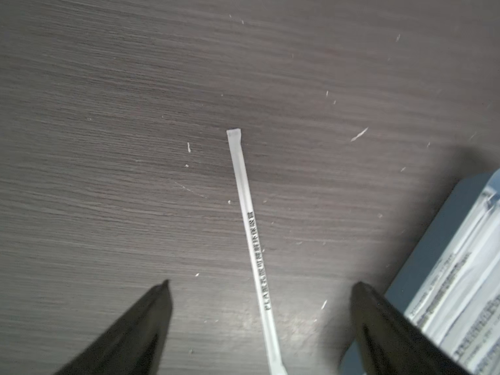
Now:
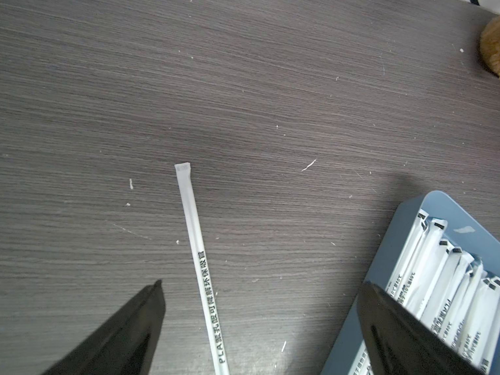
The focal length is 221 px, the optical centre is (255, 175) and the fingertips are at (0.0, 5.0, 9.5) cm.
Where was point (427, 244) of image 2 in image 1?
[489, 225]
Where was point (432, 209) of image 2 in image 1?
out of view
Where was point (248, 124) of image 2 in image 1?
[296, 91]
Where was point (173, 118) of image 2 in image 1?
[224, 85]
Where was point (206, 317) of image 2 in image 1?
[254, 270]
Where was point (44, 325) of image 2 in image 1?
[126, 260]
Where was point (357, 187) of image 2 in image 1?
[412, 160]
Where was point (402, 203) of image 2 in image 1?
[463, 179]
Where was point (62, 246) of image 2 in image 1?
[136, 197]
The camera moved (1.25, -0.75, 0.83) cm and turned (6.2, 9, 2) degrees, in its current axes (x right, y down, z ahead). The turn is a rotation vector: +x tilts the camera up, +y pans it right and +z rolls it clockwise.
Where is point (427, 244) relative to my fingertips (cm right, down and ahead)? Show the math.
In image 1: (489, 225)
Lens distortion: small, but non-square pixels can throw off triangulation
Depth by eye ≈ 25.4 cm
Right of the camera ≈ 19.8 cm
Down from the camera ≈ 7.5 cm
Offset = (right, down, depth) - fingertips = (19.8, 7.5, 25.4) - (0.0, 5.0, 9.5) = (19.8, 2.5, 15.9) cm
Between the fingers? no
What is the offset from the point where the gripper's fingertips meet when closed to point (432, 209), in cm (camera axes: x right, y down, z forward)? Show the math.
In image 1: out of view, so can't triangulate
Depth by eye ≈ 26.0 cm
Right of the camera = (x - centre x) × depth / focal length = (432 - 255) × 26.0 / 221 = 20.8 cm
Down from the camera = (y - centre y) × depth / focal length = (209 - 175) × 26.0 / 221 = 4.0 cm
Offset = (right, down, depth) - fingertips = (20.8, 4.0, 26.0) - (0.0, 5.0, 9.5) = (20.8, -1.0, 16.5) cm
Between the fingers? no
